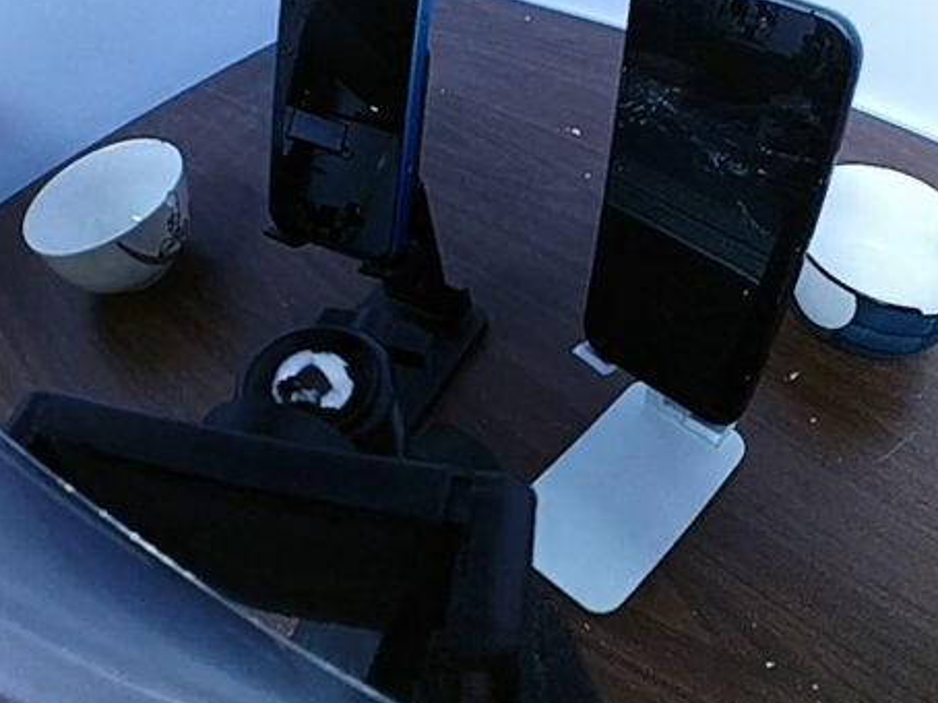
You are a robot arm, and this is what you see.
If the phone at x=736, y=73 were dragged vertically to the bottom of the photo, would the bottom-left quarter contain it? no
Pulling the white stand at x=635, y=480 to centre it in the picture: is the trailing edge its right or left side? right
